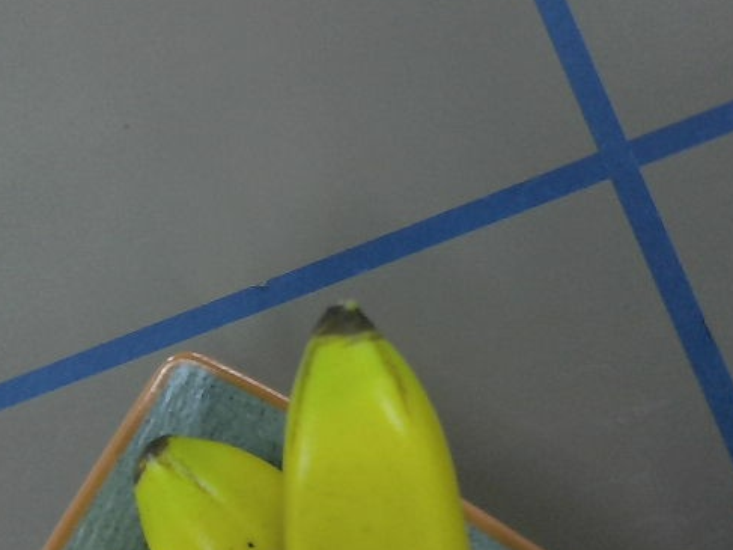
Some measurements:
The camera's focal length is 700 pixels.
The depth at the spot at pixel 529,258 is 24.7cm.
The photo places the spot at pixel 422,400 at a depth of 13.5cm.
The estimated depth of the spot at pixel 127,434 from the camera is 19.4cm.
